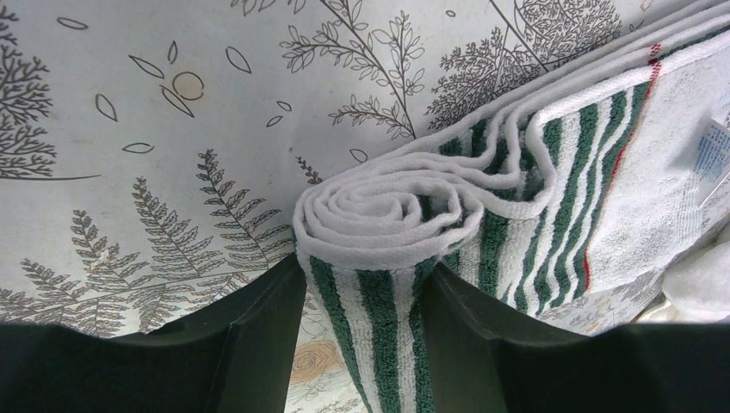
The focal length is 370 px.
Turning the photo upside down by spinning it 180 degrees, on which side would the striped towel seen at <538, 197> appear, right or left?
Answer: left
A vertical line starts at the photo's centre and slides sideways. To reach a side edge without ever crossing the striped towel seen at <538, 197>, which way should it slide, right or left?
Answer: left
